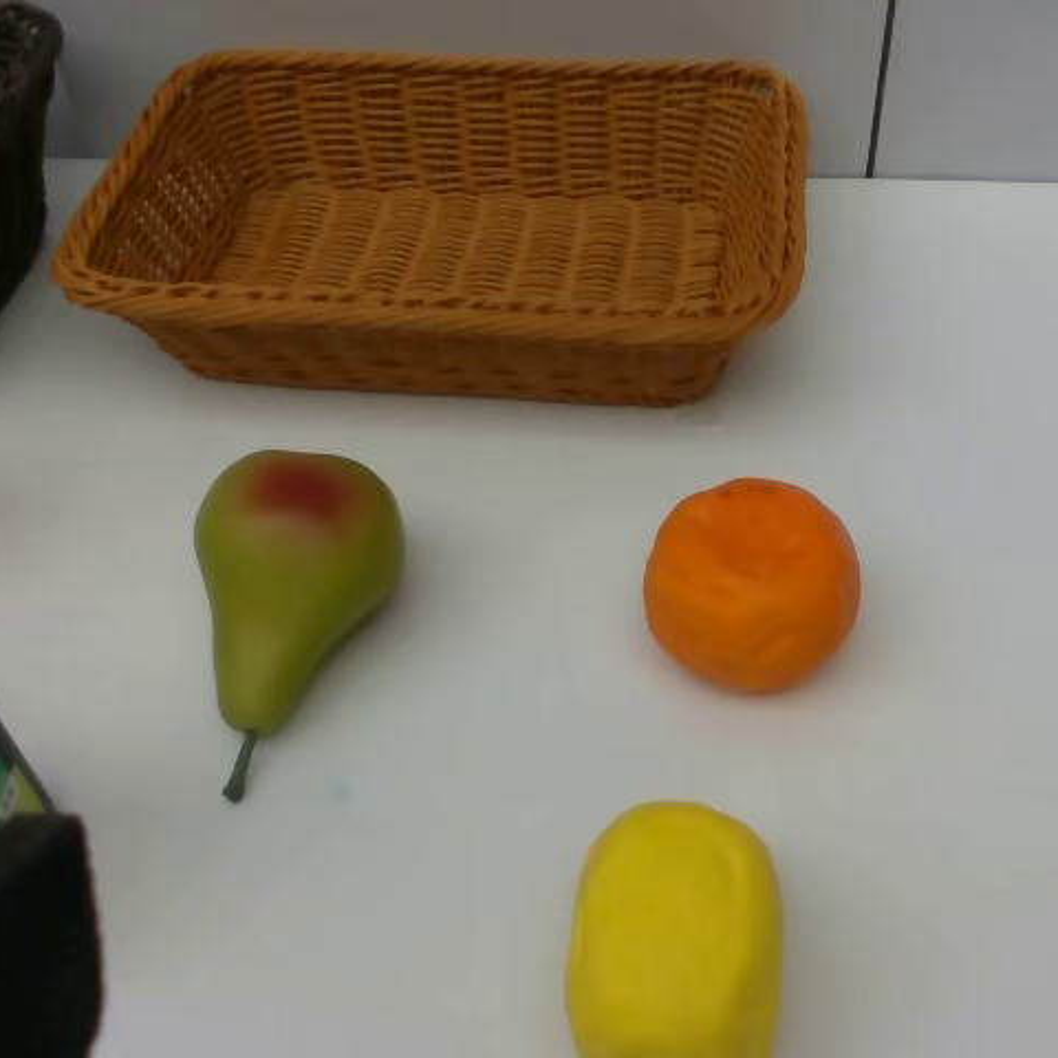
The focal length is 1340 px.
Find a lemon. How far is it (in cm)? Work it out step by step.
Position in the image: (677, 895)
Edges: (571, 929), (781, 929)
Size in the image = 781 - 571 = 210 px
Actual size ≈ 5.6 cm
Depth = focal length · actual size / size in the image = 1340 · 5.6 / 210 = 35.7 cm
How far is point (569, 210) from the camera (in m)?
0.650
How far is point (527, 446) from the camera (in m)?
0.549
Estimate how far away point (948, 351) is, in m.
0.580
